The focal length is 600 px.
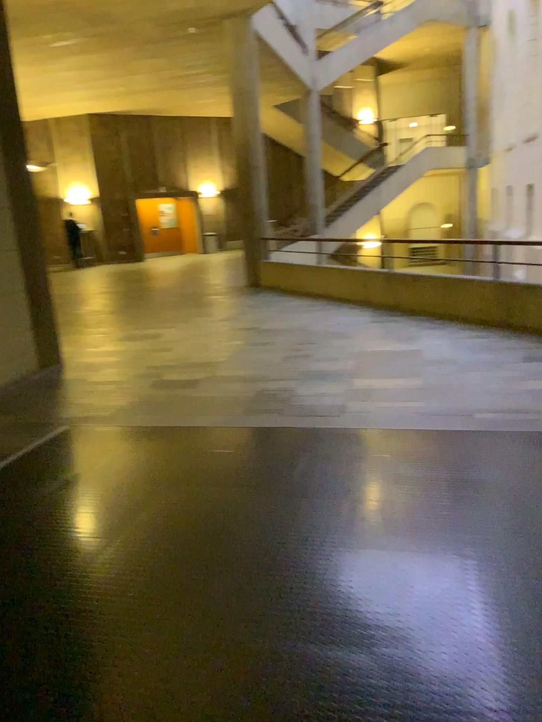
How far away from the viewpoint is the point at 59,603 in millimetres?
2184

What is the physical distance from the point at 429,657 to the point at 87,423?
326 centimetres

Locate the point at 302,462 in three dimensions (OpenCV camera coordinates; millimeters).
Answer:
(186, 632, 3453)

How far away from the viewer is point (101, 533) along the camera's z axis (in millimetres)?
2686

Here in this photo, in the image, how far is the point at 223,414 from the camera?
14.7 feet

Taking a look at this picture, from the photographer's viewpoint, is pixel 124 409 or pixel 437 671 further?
pixel 124 409

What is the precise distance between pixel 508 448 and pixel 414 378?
154 cm

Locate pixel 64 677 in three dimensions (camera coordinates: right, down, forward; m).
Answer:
(-0.61, 0.97, 1.80)

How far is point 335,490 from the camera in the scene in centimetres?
301

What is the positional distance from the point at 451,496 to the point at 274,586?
1.09 m

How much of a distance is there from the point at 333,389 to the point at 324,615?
2.93 metres

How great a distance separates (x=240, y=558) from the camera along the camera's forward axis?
95.3 inches

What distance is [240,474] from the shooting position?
3.34 metres

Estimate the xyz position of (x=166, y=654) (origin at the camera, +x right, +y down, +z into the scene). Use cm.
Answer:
(-32, 95, 188)

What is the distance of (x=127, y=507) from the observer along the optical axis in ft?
9.63

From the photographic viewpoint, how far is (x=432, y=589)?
2135 mm

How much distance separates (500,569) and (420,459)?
115cm

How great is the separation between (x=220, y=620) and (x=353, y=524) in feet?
2.71

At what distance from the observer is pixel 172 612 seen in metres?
2.09
